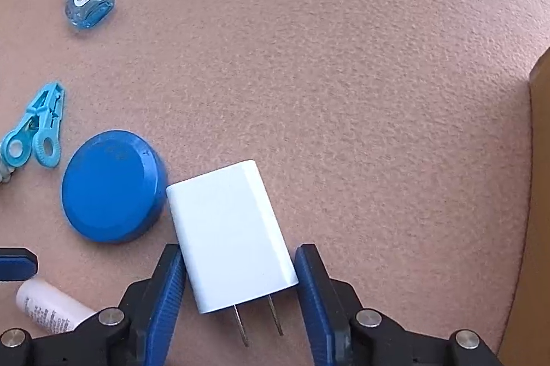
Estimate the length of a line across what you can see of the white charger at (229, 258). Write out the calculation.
Actual size ~ 3.4 cm
Opposite edges: (187, 272), (284, 241)
Size in pixels = sqrt((284 - 187)**2 + (272 - 241)**2) = 102 px
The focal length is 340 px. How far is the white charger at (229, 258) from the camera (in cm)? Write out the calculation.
Distance from the camera = focal length * actual size / size in pixels = 340 * 3.4 / 102 = 11.3 cm
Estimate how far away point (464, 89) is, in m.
0.132
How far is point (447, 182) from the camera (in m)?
0.122
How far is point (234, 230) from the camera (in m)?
0.110
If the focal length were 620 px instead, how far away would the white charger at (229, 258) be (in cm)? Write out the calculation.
Distance from the camera = focal length * actual size / size in pixels = 620 * 3.4 / 102 = 20.7 cm
